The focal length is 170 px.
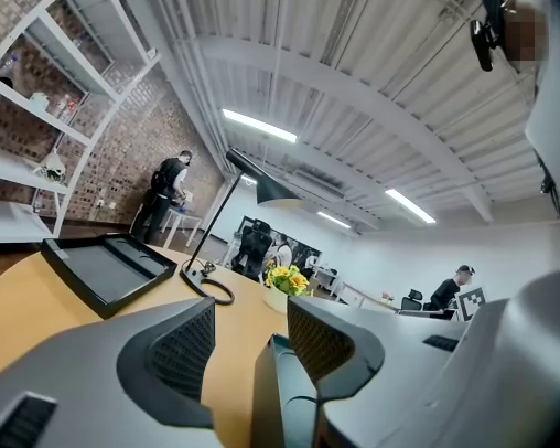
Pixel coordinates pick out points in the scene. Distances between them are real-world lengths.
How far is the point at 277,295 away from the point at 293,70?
221.8 centimetres

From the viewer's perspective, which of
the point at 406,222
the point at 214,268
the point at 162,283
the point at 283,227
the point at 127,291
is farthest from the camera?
the point at 283,227

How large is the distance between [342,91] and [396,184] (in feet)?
7.88

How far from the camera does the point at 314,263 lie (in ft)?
16.87

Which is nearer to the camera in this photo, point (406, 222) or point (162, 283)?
point (162, 283)

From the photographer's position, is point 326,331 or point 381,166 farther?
point 381,166

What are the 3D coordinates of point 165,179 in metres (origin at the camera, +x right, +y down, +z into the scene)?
(-1.715, -0.667, 2.111)

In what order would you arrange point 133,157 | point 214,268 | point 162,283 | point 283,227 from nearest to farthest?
1. point 162,283
2. point 214,268
3. point 133,157
4. point 283,227

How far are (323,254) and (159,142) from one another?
5115 mm

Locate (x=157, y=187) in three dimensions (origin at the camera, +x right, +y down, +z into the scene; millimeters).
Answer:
(-1874, -553, 2104)

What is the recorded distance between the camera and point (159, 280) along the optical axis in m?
0.37

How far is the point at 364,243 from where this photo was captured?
5102 mm

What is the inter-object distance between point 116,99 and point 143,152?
59.29 inches

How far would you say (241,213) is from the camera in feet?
16.55

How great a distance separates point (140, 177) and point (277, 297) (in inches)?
116.85

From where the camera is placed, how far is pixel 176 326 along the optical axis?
0.216 ft

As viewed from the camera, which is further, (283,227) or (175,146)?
(283,227)

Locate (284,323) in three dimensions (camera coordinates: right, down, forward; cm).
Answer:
(2.5, 35.9, 56.2)

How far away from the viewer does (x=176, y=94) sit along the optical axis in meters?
1.94

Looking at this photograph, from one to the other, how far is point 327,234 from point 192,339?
544.2 cm

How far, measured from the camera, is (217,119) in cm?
284.6

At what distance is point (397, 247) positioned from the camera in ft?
12.88

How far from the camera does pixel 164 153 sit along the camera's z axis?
2500 millimetres
